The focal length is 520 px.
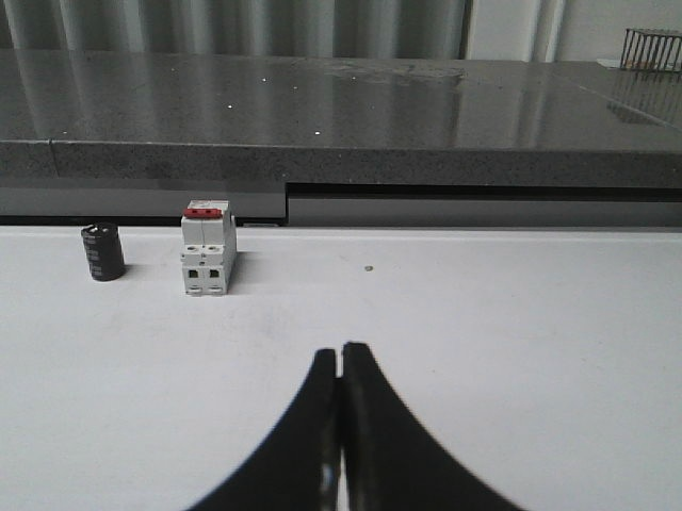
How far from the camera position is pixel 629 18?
111.8 cm

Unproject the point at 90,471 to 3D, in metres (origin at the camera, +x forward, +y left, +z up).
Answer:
(0.300, 0.140, -0.129)

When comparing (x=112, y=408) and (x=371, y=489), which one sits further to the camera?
(x=112, y=408)

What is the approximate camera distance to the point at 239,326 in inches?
16.68

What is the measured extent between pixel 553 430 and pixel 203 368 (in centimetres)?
24.0

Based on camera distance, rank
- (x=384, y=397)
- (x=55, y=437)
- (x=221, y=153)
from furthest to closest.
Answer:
(x=221, y=153) > (x=55, y=437) > (x=384, y=397)

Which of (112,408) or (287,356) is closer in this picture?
(112,408)

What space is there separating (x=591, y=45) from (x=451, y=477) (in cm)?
127.5

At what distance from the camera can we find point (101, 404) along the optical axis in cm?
34.5

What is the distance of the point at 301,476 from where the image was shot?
6.8 cm

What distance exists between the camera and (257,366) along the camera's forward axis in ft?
1.25

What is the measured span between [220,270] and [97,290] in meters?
0.11

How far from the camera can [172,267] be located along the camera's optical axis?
1.639 ft

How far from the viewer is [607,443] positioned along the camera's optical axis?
12.96 inches

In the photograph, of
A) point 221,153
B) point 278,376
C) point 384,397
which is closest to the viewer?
point 384,397

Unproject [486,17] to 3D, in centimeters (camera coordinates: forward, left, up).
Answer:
(107.1, -30.1, 45.7)

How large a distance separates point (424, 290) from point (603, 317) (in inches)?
5.97

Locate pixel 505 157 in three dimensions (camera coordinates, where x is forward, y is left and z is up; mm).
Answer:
(542, -173, 89)

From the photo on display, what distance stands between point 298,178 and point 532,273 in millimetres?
251

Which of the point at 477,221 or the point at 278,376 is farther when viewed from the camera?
the point at 477,221

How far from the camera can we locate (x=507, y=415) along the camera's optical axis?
1.141 ft

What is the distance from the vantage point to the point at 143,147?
1.696 ft

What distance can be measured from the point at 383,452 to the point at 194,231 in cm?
39.7
